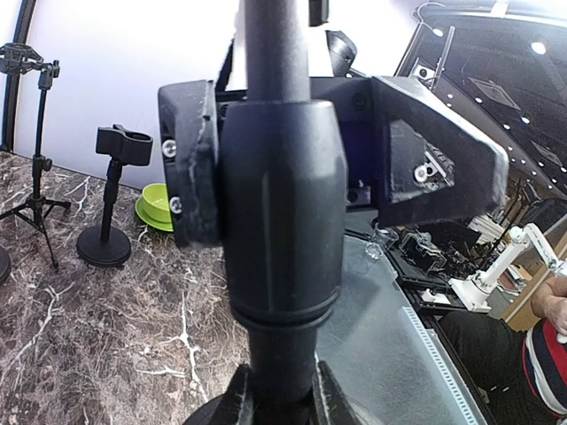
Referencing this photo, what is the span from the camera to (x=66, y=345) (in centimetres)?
32.5

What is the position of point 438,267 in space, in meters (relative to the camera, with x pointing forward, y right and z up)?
(3.061, 1.833, -0.606)

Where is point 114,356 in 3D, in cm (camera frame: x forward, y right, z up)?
(35.4, -22.7, -20.0)

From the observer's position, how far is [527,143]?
3733 millimetres

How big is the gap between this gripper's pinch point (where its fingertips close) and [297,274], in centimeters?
5.3

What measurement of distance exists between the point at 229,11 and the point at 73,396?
794 mm

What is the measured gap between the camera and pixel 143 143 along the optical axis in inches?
15.92

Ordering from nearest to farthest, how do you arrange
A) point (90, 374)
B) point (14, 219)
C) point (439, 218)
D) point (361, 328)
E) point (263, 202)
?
point (263, 202), point (439, 218), point (90, 374), point (14, 219), point (361, 328)

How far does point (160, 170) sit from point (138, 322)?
1.519 ft

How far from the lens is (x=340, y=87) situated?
117 millimetres

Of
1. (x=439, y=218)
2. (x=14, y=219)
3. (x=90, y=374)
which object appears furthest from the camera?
(x=14, y=219)

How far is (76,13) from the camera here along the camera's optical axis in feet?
1.73

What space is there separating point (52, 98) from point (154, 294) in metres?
0.61

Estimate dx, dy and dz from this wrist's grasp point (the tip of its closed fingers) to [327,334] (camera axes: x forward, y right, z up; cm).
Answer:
(47.7, 9.9, -18.6)

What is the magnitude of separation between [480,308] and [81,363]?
43.33 inches

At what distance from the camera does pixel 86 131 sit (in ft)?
2.28

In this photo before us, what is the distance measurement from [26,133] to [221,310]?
29.81 inches

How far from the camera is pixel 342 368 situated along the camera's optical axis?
0.50 metres

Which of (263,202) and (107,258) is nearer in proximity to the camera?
(263,202)

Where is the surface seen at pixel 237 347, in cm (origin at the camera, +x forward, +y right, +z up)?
(46.6, -6.3, -22.0)

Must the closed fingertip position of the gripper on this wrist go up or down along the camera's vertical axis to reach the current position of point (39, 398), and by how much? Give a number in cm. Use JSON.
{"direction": "down", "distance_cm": 17.3}

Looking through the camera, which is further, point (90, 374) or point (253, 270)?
point (90, 374)

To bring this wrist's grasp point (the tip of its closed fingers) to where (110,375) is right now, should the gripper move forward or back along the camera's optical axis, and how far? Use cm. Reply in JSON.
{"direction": "forward", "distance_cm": 23.3}

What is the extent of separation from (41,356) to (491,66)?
17.027ft

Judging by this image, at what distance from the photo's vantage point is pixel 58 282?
15.82 inches

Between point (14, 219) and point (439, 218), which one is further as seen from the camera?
point (14, 219)

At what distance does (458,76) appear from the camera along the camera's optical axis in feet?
13.66
